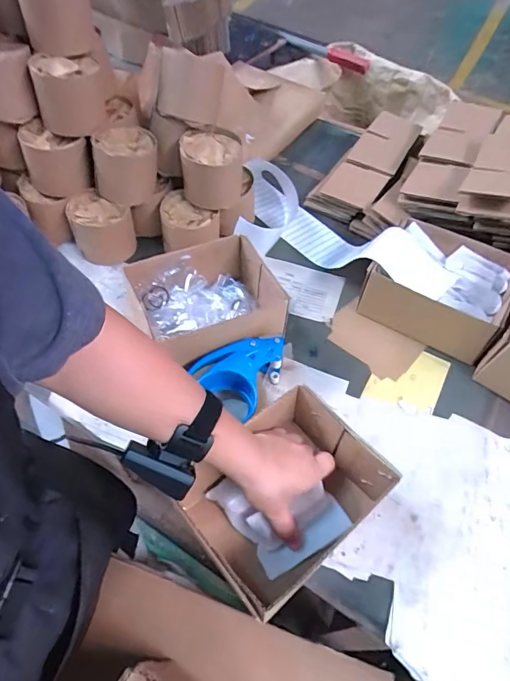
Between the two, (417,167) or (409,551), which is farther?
(417,167)

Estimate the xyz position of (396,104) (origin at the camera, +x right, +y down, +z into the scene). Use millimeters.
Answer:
(393, -657, 1233)

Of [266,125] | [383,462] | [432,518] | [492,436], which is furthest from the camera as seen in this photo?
[266,125]

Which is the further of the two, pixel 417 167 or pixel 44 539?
pixel 417 167

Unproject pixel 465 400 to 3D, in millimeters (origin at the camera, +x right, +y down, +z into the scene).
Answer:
(283, 81, 594)

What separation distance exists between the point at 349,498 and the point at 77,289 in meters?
0.38

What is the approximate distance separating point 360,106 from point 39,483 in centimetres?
140.8

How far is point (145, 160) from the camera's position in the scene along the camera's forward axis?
25.52 inches

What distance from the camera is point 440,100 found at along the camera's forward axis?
3.840ft

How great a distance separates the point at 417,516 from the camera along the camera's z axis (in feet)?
1.66

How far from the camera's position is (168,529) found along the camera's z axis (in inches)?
35.01

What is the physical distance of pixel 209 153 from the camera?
65.0cm

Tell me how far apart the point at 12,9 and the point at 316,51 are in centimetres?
84.4

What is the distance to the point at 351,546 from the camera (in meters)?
0.49

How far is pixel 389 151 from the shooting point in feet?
2.96

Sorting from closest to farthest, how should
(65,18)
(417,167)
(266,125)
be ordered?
(65,18), (417,167), (266,125)

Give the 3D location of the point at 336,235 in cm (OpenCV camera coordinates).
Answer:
(14.3, -18.4, 78.2)

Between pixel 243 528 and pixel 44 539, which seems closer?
pixel 44 539

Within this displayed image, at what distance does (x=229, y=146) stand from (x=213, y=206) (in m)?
0.09

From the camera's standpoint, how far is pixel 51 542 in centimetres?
37.8

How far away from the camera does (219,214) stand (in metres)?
0.70

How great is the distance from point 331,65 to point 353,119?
9.33 inches

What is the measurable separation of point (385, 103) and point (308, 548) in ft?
4.12
